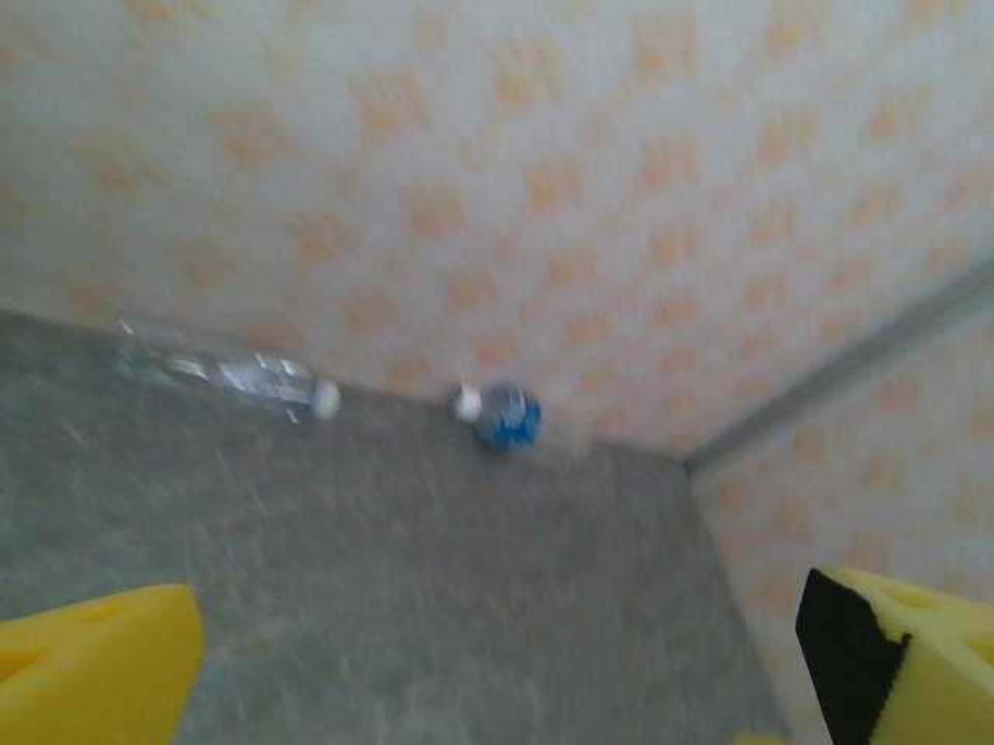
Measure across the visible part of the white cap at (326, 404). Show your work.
Real size ≈ 3.5 cm
Edges: (326, 381), (326, 419)
Apparent size = 419 - 381 = 38 px
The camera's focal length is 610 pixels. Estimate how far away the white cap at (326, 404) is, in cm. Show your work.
Depth = focal length * real size / apparent size = 610 * 3.5 / 38 = 56.2 cm
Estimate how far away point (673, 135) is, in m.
0.465
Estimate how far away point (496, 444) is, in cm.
66.3
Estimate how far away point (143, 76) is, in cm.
36.8
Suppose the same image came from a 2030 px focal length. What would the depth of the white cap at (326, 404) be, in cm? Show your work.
Depth = focal length * real size / apparent size = 2030 * 3.5 / 38 = 187.0 cm
